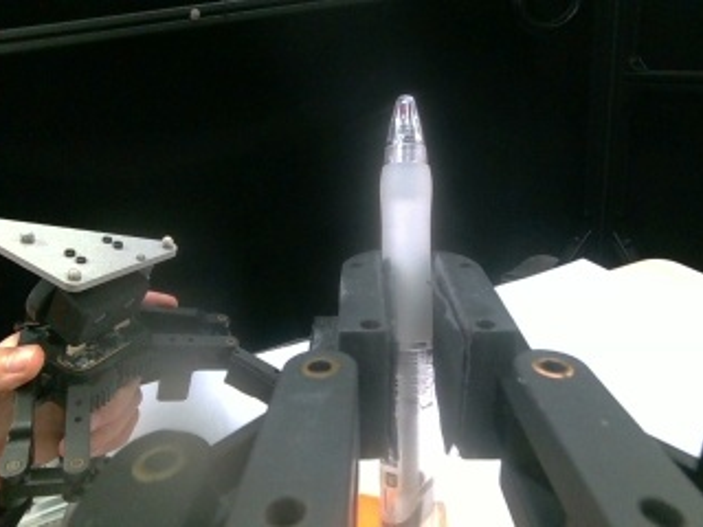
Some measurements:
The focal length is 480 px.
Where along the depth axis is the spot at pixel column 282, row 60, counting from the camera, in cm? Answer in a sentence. From the lens, the spot at pixel column 282, row 60 is about 73.7 centimetres away.
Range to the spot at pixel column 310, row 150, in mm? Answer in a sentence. The range from the camera to the spot at pixel column 310, row 150 is 793 millimetres.
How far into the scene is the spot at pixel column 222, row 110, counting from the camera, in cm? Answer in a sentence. The range from the camera to the spot at pixel column 222, row 110 is 72.6 centimetres.
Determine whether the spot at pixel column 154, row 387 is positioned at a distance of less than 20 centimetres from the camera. No.
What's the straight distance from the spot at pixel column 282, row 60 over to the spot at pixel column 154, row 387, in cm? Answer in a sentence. The vector from the spot at pixel column 282, row 60 to the spot at pixel column 154, row 387 has a length of 52.7 centimetres.
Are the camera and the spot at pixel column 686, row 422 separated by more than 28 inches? No.
